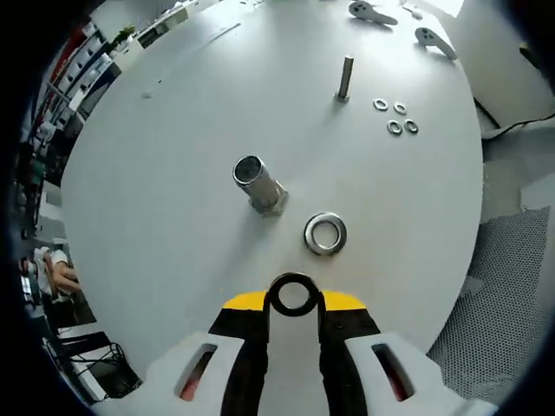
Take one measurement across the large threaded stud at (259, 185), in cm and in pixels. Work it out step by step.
True size ≈ 1.8 cm
Opposite edges: (248, 195), (270, 177)
Size in the image = sqrt((270 - 248)^2 + (195 - 177)^2) = 28 px
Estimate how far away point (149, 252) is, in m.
0.158
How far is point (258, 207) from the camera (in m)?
0.144
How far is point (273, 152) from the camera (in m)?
0.167
